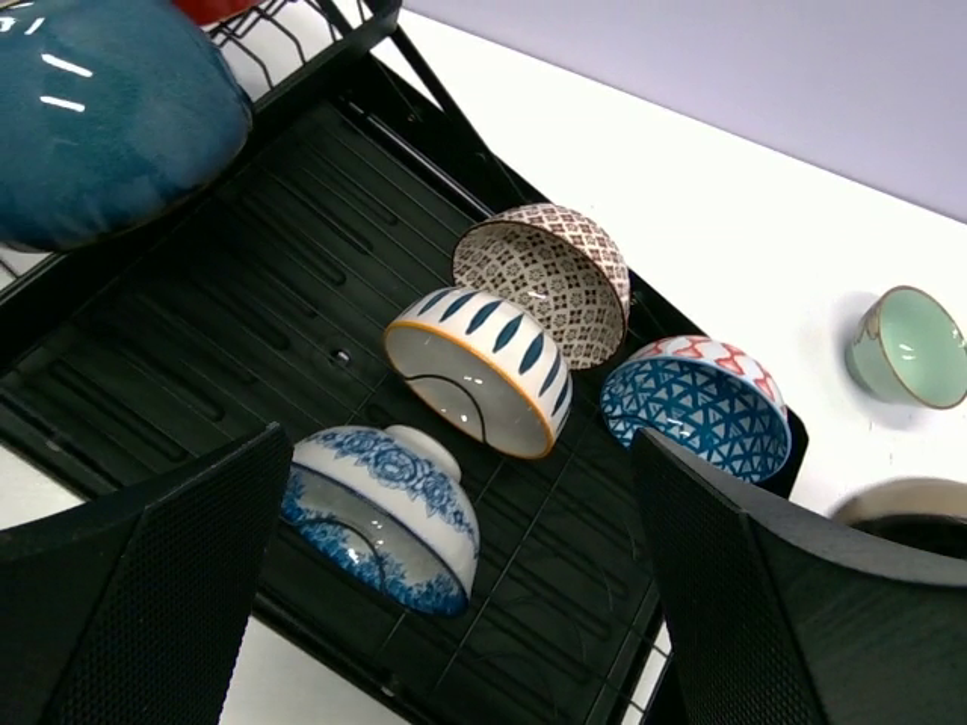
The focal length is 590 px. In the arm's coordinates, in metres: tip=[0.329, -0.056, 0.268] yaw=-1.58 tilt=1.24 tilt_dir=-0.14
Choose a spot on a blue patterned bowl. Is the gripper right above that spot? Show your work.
Blue patterned bowl: pixel (378, 499)
Where the gripper would land: (376, 487)
Gap right in the image ≈ 0.001 m
Gap up in the image ≈ -0.005 m
Image right, in the arm's axes = (cos(yaw), sin(yaw)) = (cos(-1.58), sin(-1.58)) = (-0.009, -1.000)
Image up, in the arm's axes = (-sin(yaw), cos(yaw)) = (1.000, -0.009)
Move = gap right × image right + gap up × image up = 0.001 × (-0.009, -1.000) + (-0.005) × (1.000, -0.009) = (-0.005, -0.001) m
Goal = tip + move = (0.329, -0.056) + (-0.005, -0.001) = (0.324, -0.057) m
Distance to move = √((-0.005)² + (-0.001)²) = 0.005 m
Lined up (within 0.02 m)? 0.005 < 0.02, so yes
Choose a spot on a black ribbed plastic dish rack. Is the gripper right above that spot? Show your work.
Black ribbed plastic dish rack: pixel (156, 343)
Where the gripper would land: (376, 487)
Gap right in the image ≈ -0.112 m
Gap up in the image ≈ 0.092 m
Image right, in the arm's axes = (cos(yaw), sin(yaw)) = (cos(-1.58), sin(-1.58)) = (-0.009, -1.000)
Image up, in the arm's axes = (-sin(yaw), cos(yaw)) = (1.000, -0.009)
Move = gap right × image right + gap up × image up = -0.112 × (-0.009, -1.000) + 0.092 × (1.000, -0.009) = (0.093, 0.111) m
Goal = tip + move = (0.329, -0.056) + (0.093, 0.111) = (0.422, 0.055) m
Distance to move = √(0.093² + 0.111²) = 0.145 m
Lined up (within 0.02 m)? 0.145 ≥ 0.02, so no
